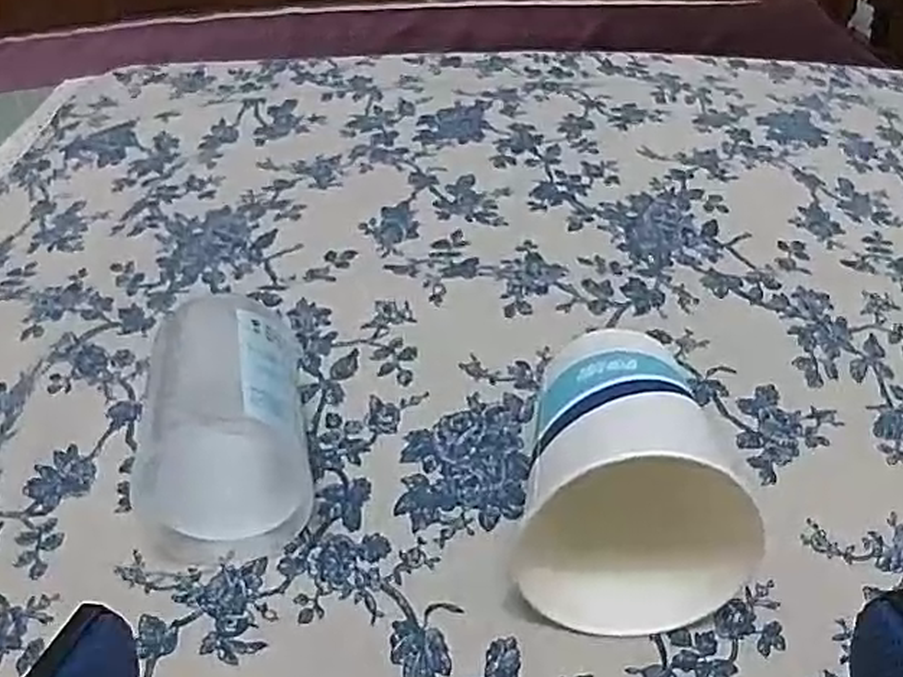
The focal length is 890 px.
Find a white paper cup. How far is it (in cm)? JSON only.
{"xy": [639, 537], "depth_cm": 24.6}
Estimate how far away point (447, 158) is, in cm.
52.0
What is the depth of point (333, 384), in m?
0.35
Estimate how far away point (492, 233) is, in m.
0.45
